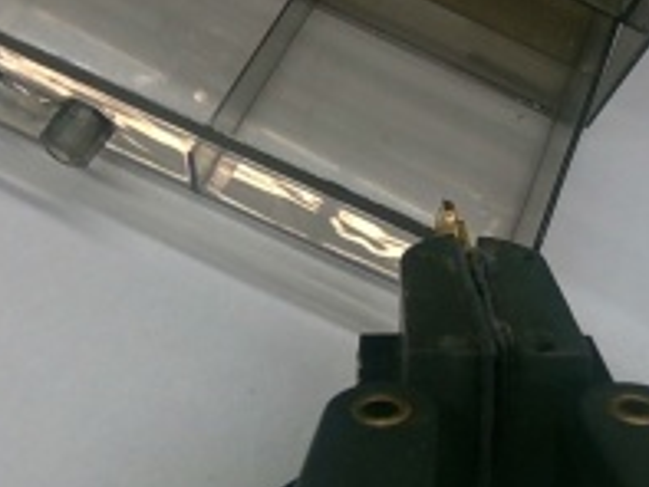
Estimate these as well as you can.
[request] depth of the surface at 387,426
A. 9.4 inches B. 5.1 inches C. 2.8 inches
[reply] C
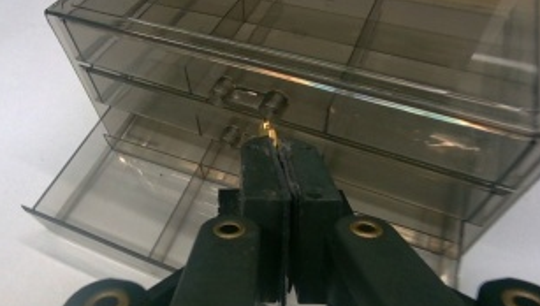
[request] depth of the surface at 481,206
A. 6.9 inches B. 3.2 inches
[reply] A
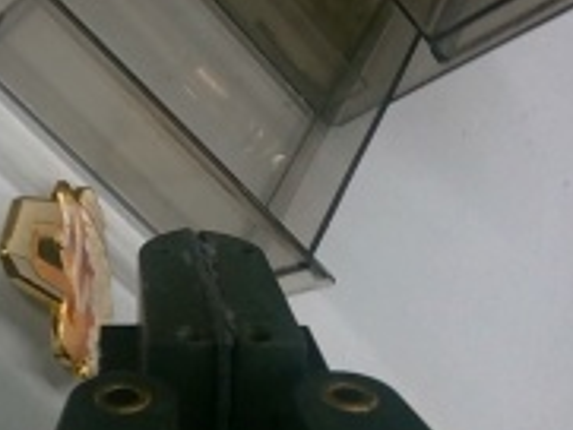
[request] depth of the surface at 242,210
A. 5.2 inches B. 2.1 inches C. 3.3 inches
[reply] A
